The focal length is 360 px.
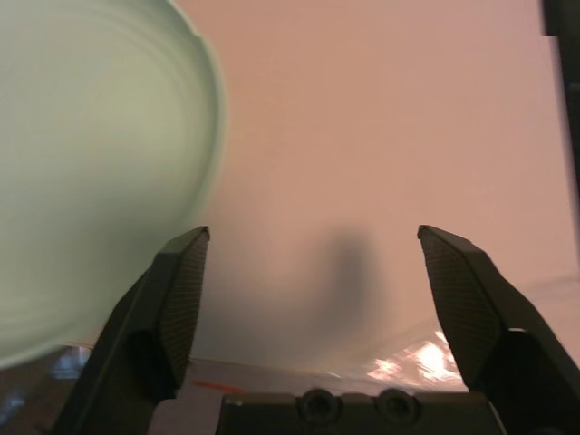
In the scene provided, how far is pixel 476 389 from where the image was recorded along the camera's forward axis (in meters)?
0.088

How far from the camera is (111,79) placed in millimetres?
185

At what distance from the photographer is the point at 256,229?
0.168 m

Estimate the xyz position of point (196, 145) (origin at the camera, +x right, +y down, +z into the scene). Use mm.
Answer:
(-44, -36, 176)

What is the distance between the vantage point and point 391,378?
0.162 m

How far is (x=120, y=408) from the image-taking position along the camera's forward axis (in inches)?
2.81

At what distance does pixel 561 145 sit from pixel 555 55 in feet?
0.179

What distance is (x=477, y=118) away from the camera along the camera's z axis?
0.632 feet

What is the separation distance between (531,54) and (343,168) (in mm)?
136

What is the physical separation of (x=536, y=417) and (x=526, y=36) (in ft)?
0.713

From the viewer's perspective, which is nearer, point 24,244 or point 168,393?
point 168,393

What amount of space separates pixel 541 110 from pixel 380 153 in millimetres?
101

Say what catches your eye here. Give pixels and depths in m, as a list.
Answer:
- green plate [91,172]: 0.171 m

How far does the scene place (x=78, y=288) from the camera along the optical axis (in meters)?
0.157

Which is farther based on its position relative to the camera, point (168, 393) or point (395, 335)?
point (395, 335)

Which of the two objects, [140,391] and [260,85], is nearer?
[140,391]

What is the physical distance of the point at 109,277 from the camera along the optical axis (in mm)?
159

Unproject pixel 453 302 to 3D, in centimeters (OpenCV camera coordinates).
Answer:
(4.8, 2.4, 10.0)
